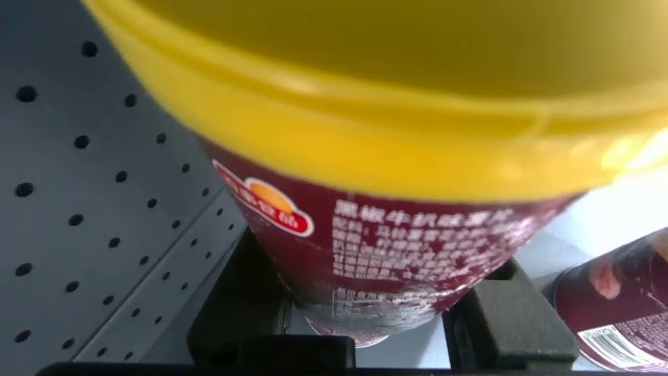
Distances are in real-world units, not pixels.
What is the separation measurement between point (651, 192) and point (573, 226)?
76 millimetres

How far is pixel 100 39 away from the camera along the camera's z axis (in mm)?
125

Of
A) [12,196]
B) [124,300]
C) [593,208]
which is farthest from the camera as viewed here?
[593,208]

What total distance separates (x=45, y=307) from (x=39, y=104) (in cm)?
9.0

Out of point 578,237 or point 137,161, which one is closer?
point 137,161

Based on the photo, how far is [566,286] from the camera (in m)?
0.215

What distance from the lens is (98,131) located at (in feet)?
0.450

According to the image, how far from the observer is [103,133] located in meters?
0.139

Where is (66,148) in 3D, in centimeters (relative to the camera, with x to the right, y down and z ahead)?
(-10.3, -1.7, 12.9)

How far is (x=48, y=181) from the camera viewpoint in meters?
0.128

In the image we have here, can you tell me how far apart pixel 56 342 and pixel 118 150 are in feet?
0.318

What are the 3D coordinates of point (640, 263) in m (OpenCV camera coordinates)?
(0.146, 0.034, 0.161)

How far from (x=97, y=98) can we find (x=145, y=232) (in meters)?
0.076

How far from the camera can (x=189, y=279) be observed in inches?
9.02

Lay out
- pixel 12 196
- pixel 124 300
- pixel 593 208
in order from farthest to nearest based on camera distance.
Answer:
pixel 593 208, pixel 124 300, pixel 12 196

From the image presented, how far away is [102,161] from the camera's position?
14.4 cm

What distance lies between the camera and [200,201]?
8.17 inches

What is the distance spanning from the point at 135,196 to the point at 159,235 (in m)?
0.033

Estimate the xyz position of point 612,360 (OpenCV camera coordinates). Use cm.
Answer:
(15.5, 9.4, 18.7)

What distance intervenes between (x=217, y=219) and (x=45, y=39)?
0.452 ft

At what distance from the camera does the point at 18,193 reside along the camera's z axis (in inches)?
4.82

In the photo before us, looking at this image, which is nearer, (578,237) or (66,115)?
(66,115)

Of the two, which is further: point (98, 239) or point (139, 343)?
point (139, 343)
